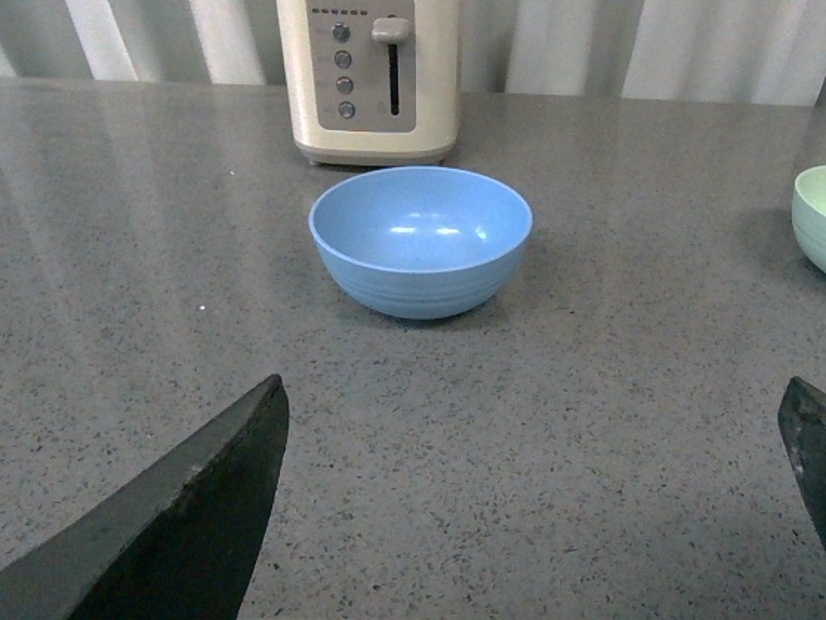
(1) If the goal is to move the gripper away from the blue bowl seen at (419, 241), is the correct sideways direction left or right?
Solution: right
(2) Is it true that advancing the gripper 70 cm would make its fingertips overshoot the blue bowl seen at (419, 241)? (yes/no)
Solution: yes
